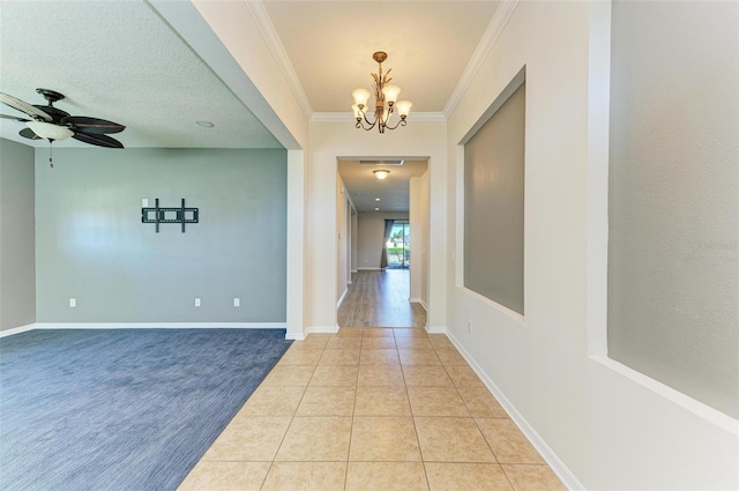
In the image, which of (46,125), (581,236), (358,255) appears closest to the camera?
(581,236)

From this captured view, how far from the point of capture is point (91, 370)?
3.00m

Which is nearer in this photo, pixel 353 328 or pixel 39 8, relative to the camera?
pixel 39 8

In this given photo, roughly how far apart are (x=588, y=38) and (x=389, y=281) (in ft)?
28.7

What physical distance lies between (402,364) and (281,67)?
3081 mm

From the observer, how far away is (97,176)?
4520mm

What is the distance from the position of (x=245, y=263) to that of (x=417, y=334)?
272 cm

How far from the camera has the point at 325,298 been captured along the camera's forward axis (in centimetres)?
411

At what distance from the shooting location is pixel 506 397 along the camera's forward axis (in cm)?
223

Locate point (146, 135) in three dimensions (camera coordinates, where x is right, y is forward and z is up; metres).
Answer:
(-3.01, 4.05, 1.48)

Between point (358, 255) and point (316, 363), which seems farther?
point (358, 255)

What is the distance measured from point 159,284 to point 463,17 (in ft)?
16.5

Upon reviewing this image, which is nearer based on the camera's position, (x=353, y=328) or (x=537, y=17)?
(x=537, y=17)

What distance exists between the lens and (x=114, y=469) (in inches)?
66.4

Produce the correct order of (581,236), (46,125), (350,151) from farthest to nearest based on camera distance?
(350,151)
(46,125)
(581,236)

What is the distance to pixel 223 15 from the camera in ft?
5.63

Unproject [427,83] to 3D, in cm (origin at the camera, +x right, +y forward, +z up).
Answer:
(62, 320, 172)

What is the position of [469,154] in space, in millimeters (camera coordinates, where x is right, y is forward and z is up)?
(1129, 3400, 1031)

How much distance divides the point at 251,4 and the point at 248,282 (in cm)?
346

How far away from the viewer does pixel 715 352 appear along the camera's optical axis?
3.15ft

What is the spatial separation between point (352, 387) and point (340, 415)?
0.42 metres

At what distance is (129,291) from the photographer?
4.54 metres

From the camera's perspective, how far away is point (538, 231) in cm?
183
